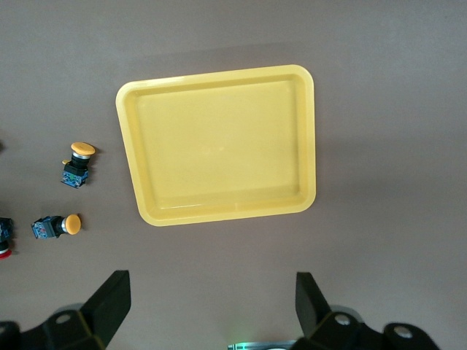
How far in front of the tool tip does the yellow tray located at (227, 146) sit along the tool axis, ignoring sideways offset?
about 371mm
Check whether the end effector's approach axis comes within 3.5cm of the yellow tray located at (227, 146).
no
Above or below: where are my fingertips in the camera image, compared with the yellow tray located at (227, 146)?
below
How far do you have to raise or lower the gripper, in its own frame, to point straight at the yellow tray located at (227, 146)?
73mm up
